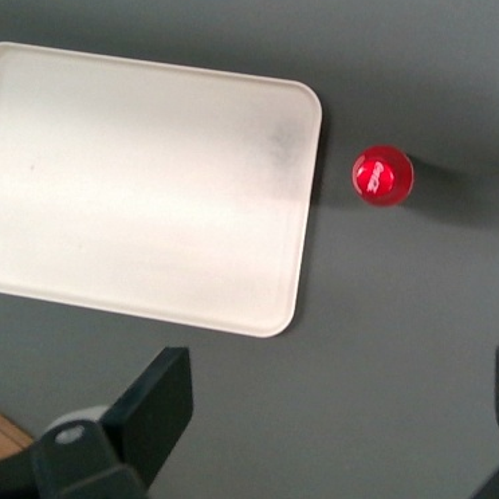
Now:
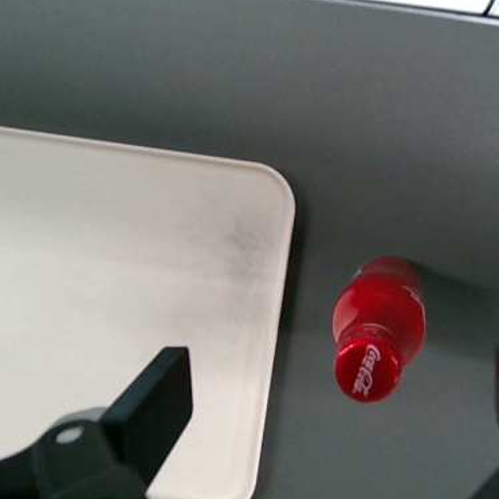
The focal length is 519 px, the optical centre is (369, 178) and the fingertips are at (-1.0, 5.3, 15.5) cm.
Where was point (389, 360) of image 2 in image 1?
[390, 174]
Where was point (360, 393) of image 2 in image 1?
[371, 192]
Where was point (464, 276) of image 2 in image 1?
[446, 165]
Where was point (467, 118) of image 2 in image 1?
[448, 49]
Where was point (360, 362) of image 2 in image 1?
[371, 174]
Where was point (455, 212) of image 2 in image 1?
[438, 118]
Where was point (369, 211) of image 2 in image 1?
[376, 117]
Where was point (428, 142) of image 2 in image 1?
[419, 67]
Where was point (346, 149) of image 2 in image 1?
[359, 72]
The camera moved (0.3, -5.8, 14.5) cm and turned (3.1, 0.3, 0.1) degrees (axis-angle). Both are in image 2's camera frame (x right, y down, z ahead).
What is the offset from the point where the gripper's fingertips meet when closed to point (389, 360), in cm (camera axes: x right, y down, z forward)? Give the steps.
Match in image 1: (390, 174)
Lens distortion: small
With the camera's turn undone = (390, 174) rotated by (-3.1, -0.3, -0.1) degrees = (387, 202)
Disparity in y = 202 - 360 = -158 px
Pixels from centre = 202 - 178 = 24 px
Depth = (focal length * move down - pixels from centre * move ahead) / disparity = (519 * (-5.8) - 24 * 14.5) / (-158) = (-3010.2 - 348) / (-158) = -3358.2 / (-158) = 21.3 cm
Right of the camera = (x - centre x) * depth / focal length = (389 - 369) * 21.3 / 519 = 0.8 cm
Down from the camera = (y - centre y) * depth / focal length = (360 - 178) * 21.3 / 519 = 7.5 cm
Offset = (right, down, depth) - fingertips = (0.8, 7.5, 21.3) - (-1.0, 5.3, 15.5) = (1.8, 2.2, 5.8) cm
Would the fingertips close on that exact spot? no
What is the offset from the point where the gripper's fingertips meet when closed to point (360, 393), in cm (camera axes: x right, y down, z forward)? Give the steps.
Match in image 1: (371, 192)
Lens distortion: small
With the camera's turn undone = (371, 192) rotated by (-3.1, -0.3, -0.1) degrees = (368, 220)
Disparity in y = 220 - 393 = -173 px
Pixels from centre = 220 - 178 = 42 px
Depth = (focal length * move down - pixels from centre * move ahead) / disparity = (519 * (-5.8) - 42 * 14.5) / (-173) = (-3010.2 - 609) / (-173) = -3619.2 / (-173) = 20.9 cm
Right of the camera = (x - centre x) * depth / focal length = (360 - 369) * 20.9 / 519 = -0.4 cm
Down from the camera = (y - centre y) * depth / focal length = (393 - 178) * 20.9 / 519 = 8.7 cm
Offset = (right, down, depth) - fingertips = (-0.4, 8.7, 20.9) - (-1.0, 5.3, 15.5) = (0.6, 3.4, 5.4) cm
Would the fingertips close on that exact spot? no
